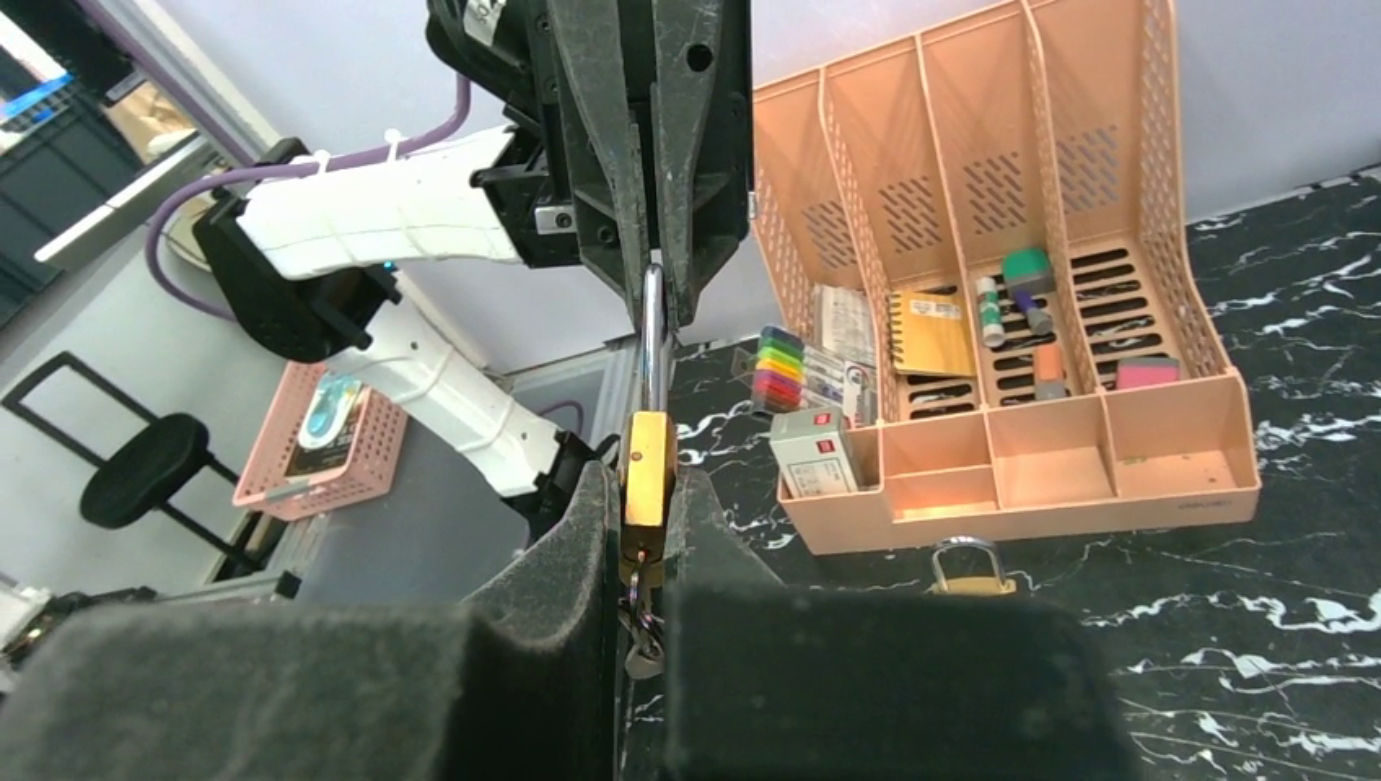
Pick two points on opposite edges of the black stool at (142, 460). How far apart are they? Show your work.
True span ≈ 30.1 cm
Edge pixels: (108, 528), (166, 416)
Span in the image = √((166 − 108)² + (528 − 416)²) = 126 px
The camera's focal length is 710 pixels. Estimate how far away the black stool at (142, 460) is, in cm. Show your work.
Distance from the camera = focal length × true span / span in the image = 710 × 30.1 / 126 = 169.6 cm
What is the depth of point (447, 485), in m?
0.91
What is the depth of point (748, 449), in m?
0.73
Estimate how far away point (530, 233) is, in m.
0.36
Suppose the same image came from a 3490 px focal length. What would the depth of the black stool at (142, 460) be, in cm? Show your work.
Distance from the camera = focal length × true span / span in the image = 3490 × 30.1 / 126 = 833.7 cm
